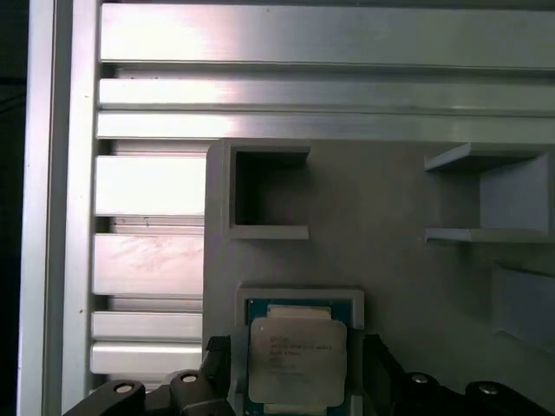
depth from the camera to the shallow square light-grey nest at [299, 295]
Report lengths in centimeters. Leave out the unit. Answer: 15.6
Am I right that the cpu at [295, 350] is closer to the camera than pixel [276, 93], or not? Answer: yes
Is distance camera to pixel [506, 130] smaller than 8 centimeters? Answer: no
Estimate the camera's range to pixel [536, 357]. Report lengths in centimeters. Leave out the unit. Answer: 16.7
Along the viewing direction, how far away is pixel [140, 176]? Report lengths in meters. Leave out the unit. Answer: 0.177
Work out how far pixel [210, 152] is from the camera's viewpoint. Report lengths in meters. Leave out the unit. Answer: 0.171
